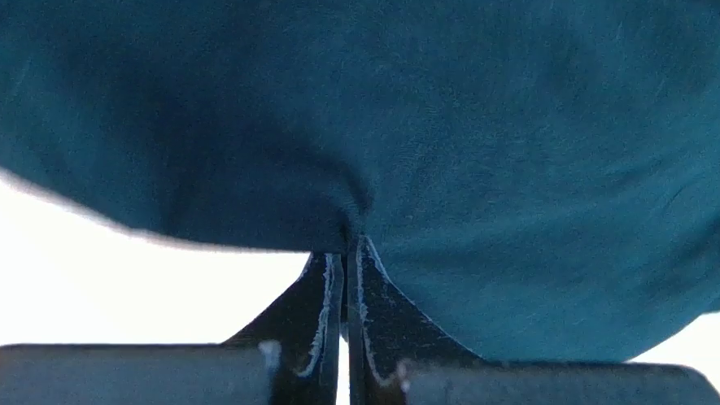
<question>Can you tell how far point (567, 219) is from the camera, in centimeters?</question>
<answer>approx. 17.8 cm</answer>
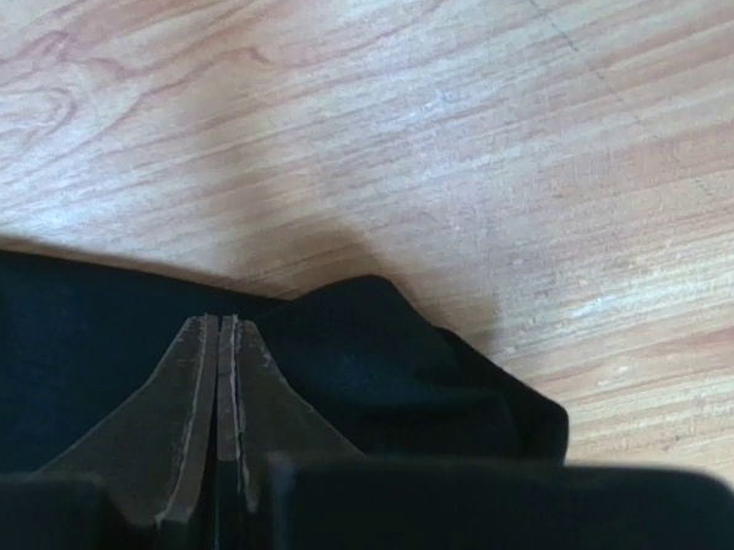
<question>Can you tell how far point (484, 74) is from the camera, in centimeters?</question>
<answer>approx. 17.5 cm</answer>
